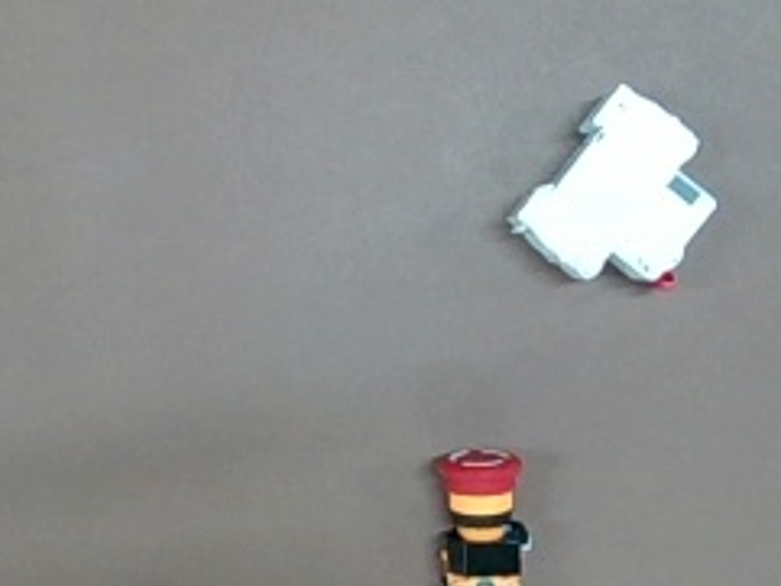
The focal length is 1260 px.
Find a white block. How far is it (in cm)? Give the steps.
Pixel: (623, 192)
Endpoints: (568, 274), (685, 123)
Span in pixels = √((685 − 568)² + (274 − 123)²) = 191 px
Actual span ≈ 8.1 cm
Distance = focal length × actual span / span in pixels = 1260 × 8.1 / 191 = 53.4 cm
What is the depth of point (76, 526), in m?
0.602
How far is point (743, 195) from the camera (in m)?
0.569
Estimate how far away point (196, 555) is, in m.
0.600
